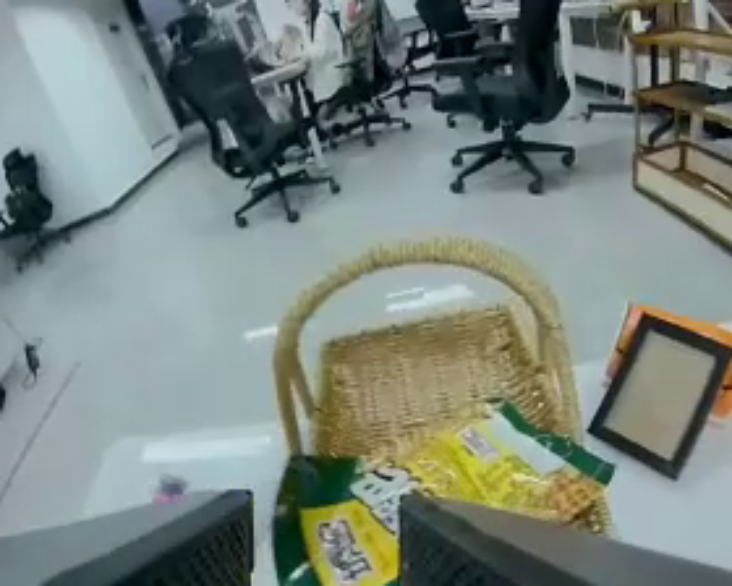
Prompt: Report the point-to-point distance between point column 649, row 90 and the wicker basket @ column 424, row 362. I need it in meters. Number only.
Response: 1.69

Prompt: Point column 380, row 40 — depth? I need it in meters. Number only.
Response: 2.67

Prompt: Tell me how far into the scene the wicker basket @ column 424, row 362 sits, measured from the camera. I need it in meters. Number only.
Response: 0.30

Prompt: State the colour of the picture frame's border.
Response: Black

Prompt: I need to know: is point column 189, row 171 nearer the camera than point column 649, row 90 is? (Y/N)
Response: N

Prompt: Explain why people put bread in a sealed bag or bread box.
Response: It slows the bread from drying out and going stale.

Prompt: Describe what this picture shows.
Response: A gripper reaches towards a woven basket holding yellow and green snack packets, with a picture frame beside it and an office with rolling chairs in the background.

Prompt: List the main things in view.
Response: Wicker basket, snack packets, picture frame, office chairs, desks, shelf, gripper jaws

